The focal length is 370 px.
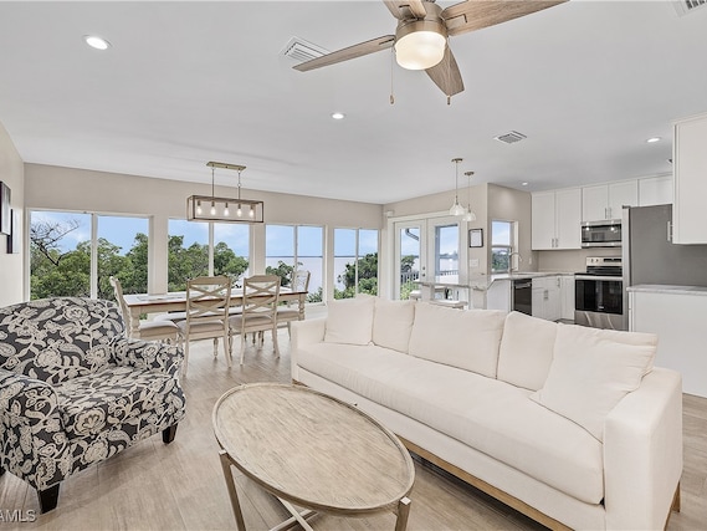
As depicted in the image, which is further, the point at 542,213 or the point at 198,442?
the point at 542,213

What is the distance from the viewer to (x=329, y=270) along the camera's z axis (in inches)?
299

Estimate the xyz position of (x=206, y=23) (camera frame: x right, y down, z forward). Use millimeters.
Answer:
(-773, -1275, 1937)

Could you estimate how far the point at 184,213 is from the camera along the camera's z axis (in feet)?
18.9

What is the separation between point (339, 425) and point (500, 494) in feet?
2.58

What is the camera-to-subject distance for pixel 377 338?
3144 mm

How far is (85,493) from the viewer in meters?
1.94

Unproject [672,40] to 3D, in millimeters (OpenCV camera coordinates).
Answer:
(1819, -1282, 2140)

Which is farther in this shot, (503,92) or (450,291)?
(450,291)

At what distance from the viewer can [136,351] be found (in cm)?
250

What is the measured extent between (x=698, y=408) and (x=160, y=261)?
636 centimetres

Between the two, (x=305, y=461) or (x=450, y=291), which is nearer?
(x=305, y=461)

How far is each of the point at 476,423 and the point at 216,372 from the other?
3.05 metres

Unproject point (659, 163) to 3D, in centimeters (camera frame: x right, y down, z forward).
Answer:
(394, -131, 484)

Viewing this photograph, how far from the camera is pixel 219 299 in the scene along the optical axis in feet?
13.5

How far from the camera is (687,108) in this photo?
3.10 metres

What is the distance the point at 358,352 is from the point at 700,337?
3.06 metres

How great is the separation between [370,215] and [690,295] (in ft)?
18.5

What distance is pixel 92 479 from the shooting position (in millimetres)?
2055

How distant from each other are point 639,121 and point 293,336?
363 cm

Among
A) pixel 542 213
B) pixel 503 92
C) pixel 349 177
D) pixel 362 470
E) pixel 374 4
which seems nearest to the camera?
pixel 362 470

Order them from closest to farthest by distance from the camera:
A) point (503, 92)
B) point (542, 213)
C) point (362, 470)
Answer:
point (362, 470) → point (503, 92) → point (542, 213)

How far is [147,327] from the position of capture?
387 cm
